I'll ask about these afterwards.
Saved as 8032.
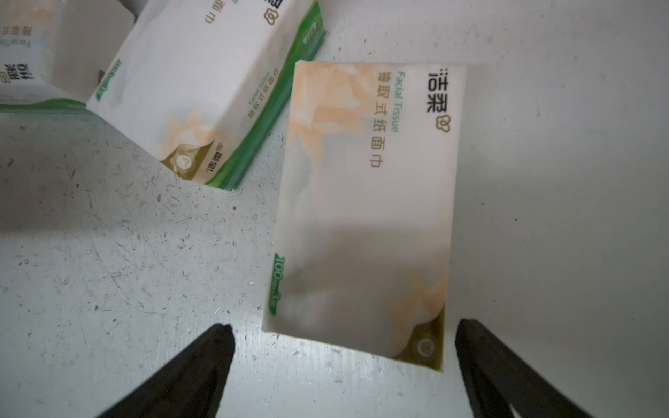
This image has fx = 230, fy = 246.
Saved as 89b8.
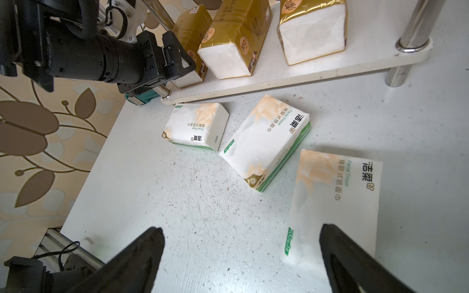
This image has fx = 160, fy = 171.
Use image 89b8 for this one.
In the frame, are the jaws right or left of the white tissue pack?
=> Left.
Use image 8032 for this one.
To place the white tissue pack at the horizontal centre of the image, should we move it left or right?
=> Right.
